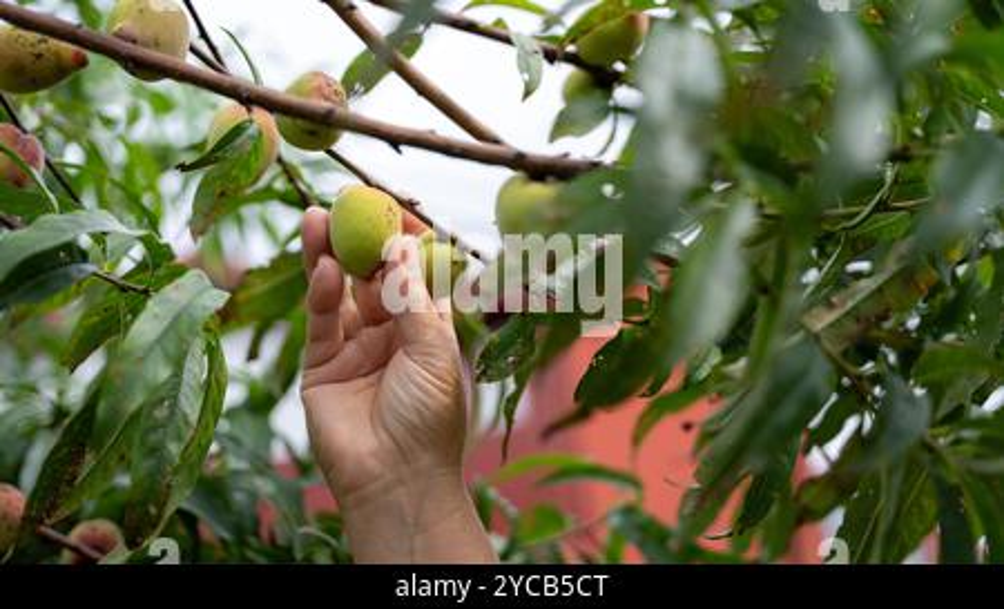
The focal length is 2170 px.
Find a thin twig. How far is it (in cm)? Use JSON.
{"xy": [404, 204], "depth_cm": 105.5}
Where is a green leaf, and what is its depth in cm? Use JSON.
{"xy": [670, 134], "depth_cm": 71.5}
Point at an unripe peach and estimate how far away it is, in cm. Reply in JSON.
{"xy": [362, 228], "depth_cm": 104.1}
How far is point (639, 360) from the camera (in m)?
0.729
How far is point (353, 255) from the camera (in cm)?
105.5
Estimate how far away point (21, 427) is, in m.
1.447
